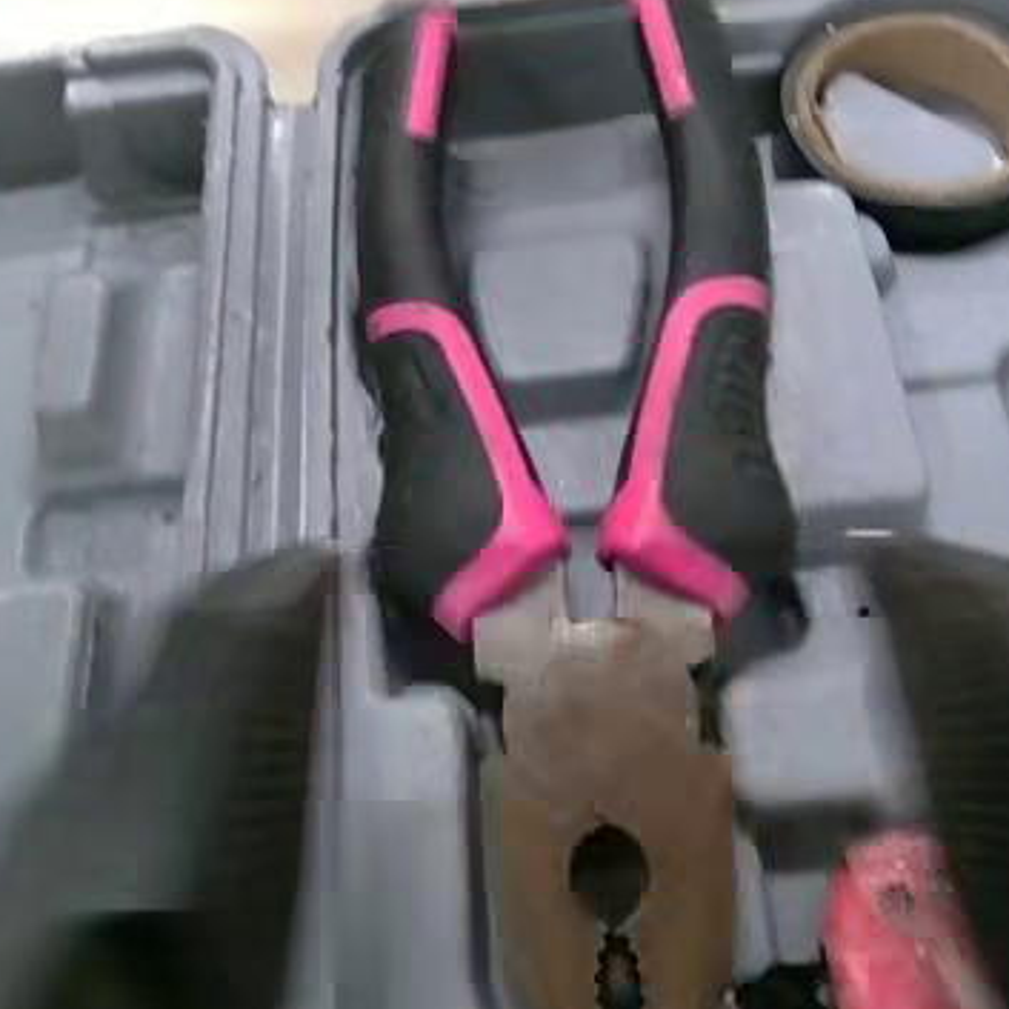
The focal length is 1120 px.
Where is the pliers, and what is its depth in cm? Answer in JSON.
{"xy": [607, 793], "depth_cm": 12.0}
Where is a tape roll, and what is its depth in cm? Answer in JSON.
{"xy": [950, 58], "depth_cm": 17.5}
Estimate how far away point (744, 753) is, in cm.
12.9
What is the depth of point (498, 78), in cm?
18.2
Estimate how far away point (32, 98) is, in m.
0.184
